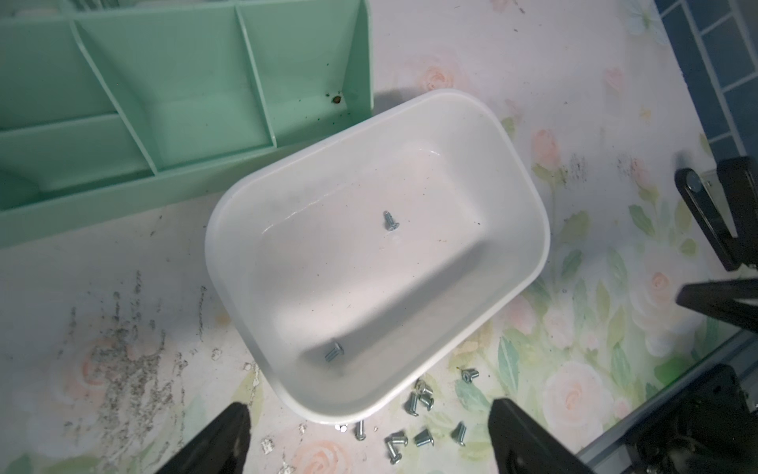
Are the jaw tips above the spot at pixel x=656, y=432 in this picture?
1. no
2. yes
2
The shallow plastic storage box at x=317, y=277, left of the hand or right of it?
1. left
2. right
1
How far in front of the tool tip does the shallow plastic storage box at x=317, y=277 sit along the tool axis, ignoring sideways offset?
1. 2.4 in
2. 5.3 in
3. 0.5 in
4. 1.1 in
2
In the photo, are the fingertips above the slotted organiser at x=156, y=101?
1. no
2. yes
1
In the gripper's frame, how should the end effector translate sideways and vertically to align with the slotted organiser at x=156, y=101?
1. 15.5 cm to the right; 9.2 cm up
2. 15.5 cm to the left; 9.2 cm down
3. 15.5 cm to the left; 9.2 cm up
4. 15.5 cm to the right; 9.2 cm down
3
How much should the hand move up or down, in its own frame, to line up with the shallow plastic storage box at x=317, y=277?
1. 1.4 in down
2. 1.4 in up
1
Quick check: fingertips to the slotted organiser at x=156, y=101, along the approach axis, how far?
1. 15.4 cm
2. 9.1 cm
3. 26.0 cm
1
